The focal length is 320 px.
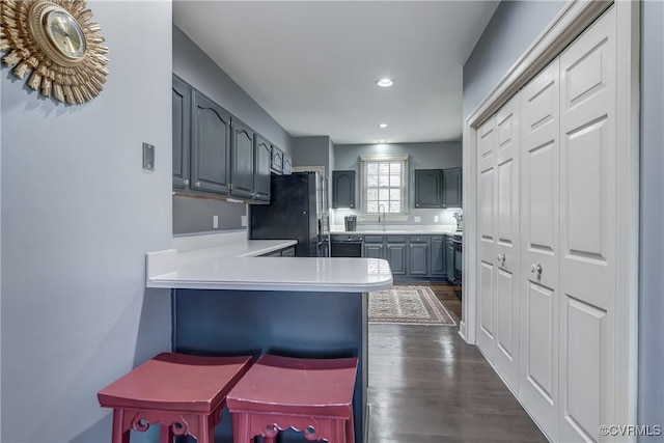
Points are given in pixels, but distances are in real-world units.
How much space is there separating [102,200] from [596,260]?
70.9 inches

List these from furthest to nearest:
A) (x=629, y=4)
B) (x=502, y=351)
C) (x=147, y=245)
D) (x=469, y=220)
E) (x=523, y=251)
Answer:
(x=469, y=220)
(x=502, y=351)
(x=523, y=251)
(x=147, y=245)
(x=629, y=4)

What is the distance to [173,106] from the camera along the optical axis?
195cm

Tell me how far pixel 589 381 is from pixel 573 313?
10.1 inches

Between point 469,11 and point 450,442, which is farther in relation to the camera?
point 469,11

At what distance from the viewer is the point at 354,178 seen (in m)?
6.22

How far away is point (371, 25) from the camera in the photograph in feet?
7.73

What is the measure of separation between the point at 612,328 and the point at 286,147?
487cm

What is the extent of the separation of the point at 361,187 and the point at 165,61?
500cm

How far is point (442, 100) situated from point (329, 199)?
2.64m

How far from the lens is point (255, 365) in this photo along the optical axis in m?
1.15

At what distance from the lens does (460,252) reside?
450 cm

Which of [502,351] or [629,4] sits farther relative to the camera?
[502,351]

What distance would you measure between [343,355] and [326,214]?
3583 mm

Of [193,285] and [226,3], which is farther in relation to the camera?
[226,3]

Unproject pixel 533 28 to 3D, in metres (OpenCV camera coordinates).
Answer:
(1.01, -0.96, 1.61)

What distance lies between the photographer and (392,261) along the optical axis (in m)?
5.60

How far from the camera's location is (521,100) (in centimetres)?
186

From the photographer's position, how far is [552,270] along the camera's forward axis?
1531 mm

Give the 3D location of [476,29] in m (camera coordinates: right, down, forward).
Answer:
(1.08, -1.44, 2.41)

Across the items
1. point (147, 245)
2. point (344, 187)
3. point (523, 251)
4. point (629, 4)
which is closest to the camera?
point (629, 4)

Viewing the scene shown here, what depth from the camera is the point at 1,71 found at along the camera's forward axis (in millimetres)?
839

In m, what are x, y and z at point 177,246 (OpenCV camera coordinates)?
(-1.18, 0.19, 2.48)
